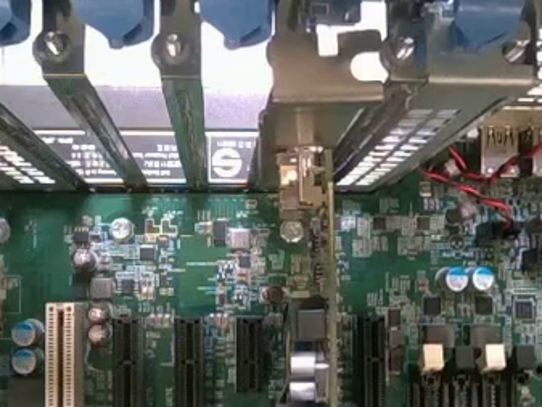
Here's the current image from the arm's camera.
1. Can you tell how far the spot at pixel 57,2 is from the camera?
11.1 cm.
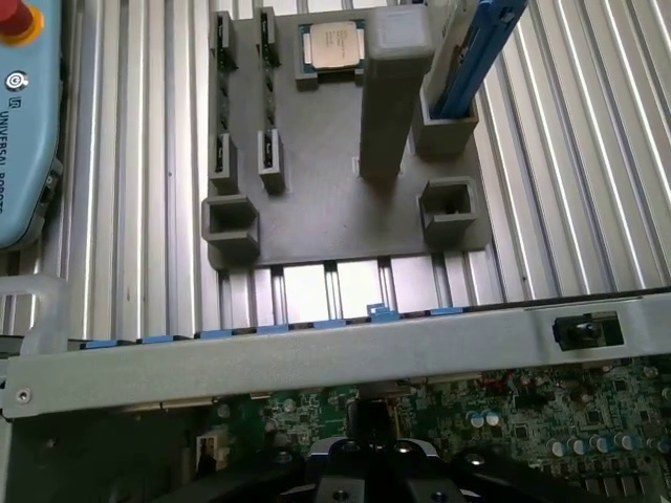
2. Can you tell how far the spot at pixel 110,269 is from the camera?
30.8 cm.
